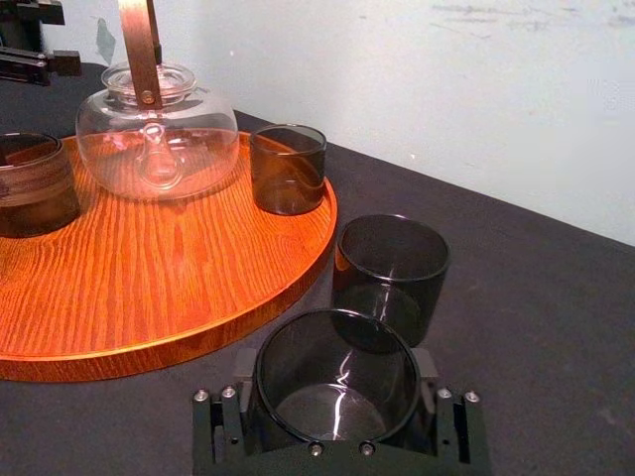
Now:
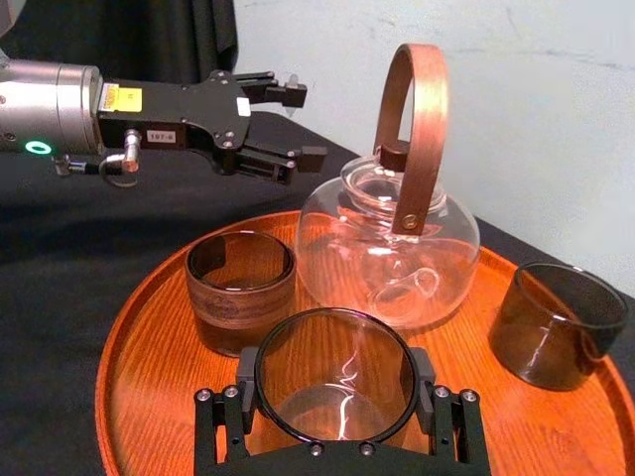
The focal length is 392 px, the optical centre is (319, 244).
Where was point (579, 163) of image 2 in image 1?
[326, 60]
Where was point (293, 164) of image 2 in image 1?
[43, 64]
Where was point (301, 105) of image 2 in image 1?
[63, 23]
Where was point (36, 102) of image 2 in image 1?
out of view
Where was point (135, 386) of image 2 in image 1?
out of view
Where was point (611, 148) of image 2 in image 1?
[341, 44]
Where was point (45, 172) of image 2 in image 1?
out of view
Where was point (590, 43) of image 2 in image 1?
out of view
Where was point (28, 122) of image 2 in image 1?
out of view
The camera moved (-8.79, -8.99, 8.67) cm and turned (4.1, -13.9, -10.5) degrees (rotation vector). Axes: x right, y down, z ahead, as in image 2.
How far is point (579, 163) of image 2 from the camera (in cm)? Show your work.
Match in image 1: (326, 60)
Lens distortion: small
With the camera's turn undone = (326, 60) rotated by (-4.1, 13.9, 10.5) degrees = (453, 99)
Parallax in x = 453 - 579 = -126 px
Pixels from centre = 453 - 319 = 134 px
Depth = (focal length * move right - pixels from centre * move ahead) / parallax = (392 * (-8.79) - 134 * 8.67) / (-126) = (-3445.68 - 1161.78) / (-126) = -4607.46 / (-126) = 36.6 cm
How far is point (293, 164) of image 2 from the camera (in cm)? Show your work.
Match in image 1: (43, 64)
Lens distortion: small
With the camera's turn undone = (43, 64) rotated by (-4.1, 13.9, 10.5) degrees = (200, 83)
Parallax in x = 200 - 293 = -93 px
Pixels from centre = 200 - 319 = -119 px
Depth = (focal length * move right - pixels from centre * move ahead) / parallax = (392 * (-8.79) - (-119) * 8.67) / (-93) = (-3445.68 - (-1031.73)) / (-93) = -2413.95 / (-93) = 26.0 cm
